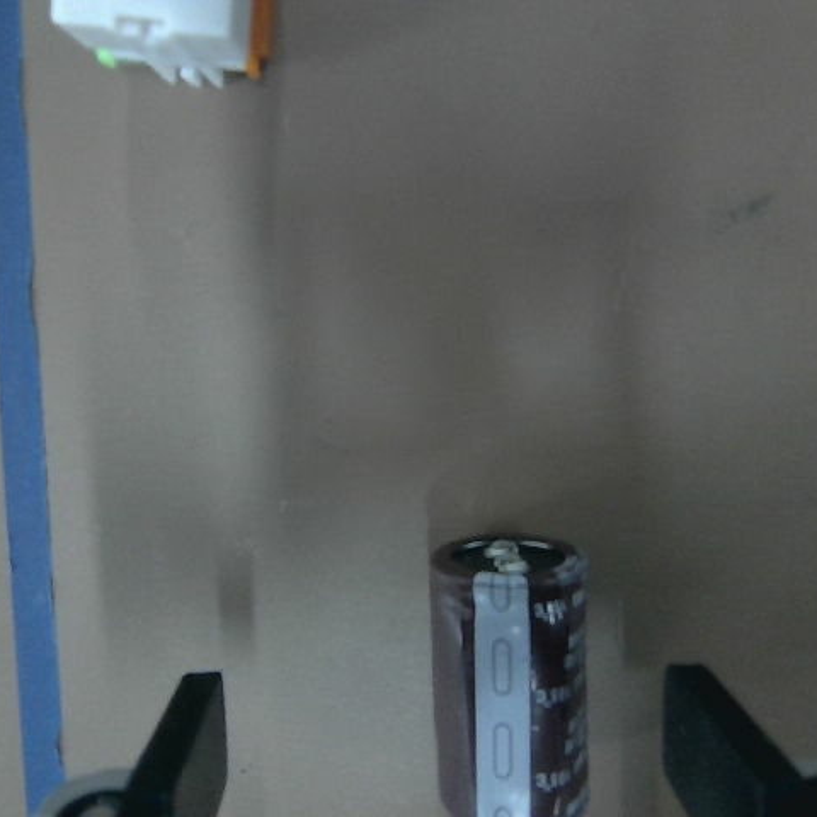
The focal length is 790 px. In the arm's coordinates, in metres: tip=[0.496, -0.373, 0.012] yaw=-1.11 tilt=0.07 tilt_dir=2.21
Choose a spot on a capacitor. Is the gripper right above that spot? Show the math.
Capacitor: pixel (506, 594)
Going straight down, the gripper lands at: (438, 693)
Offset right in the image ≈ 0.012 m
Offset up in the image ≈ 0.026 m
Image right, in the arm's axes = (cos(yaw), sin(yaw)) = (cos(-1.11), sin(-1.11)) = (0.445, -0.896)
Image up, in the arm's axes = (-sin(yaw), cos(yaw)) = (0.896, 0.445)
Move = offset right × image right + offset up × image up = 0.012 × (0.445, -0.896) + 0.026 × (0.896, 0.445) = (0.029, 0.001) m
Target = tip + move = (0.496, -0.373) + (0.029, 0.001) = (0.525, -0.372) m
Distance to move = √(0.029² + 0.001²) = 0.029 m
Lined up (within 0.02 m)? 0.029 ≥ 0.02, so no
